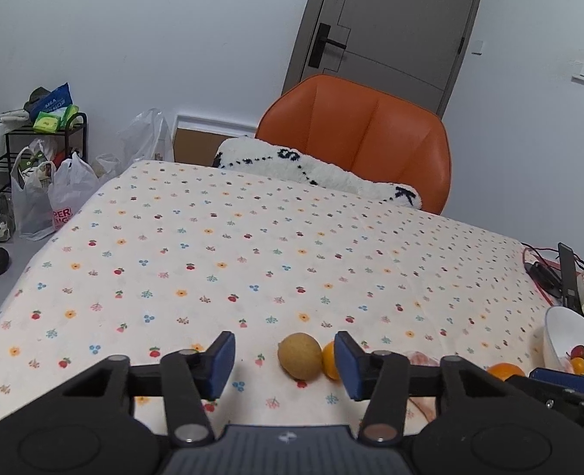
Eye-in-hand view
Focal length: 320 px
Guess how far the brownish-yellow fruit at (299, 356) is from the lens. Answer in centimeters. Tell me briefly.

The camera is 17.4 cm from the brownish-yellow fruit at (299, 356).

What is the Euclidean distance between the surface at (321, 112) and the brownish-yellow fruit at (299, 356)? Answer in centimeters. Tell me briefly.

About 69.5 cm apart.

how far past the surface at (537, 273) is the surface at (177, 23), depth-wise
Answer in centimeters. Tell me briefly.

Roughly 80.3 cm farther from the camera.

Depth order question: does the surface at (321, 112) come after the surface at (517, 313) going away from the camera?

Yes

Depth to the surface at (408, 122), please. Answer in centimeters. Tell me briefly.

It's about 72.2 cm away.

